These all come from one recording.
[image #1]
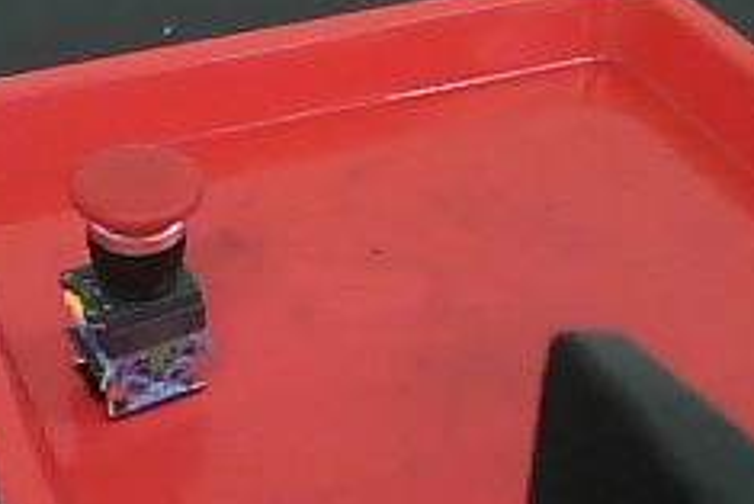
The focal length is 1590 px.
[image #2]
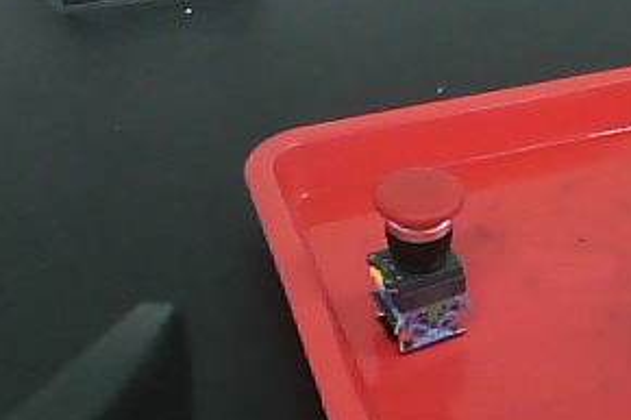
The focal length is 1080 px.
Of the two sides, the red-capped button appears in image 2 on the right.
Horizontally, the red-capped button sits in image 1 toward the left.
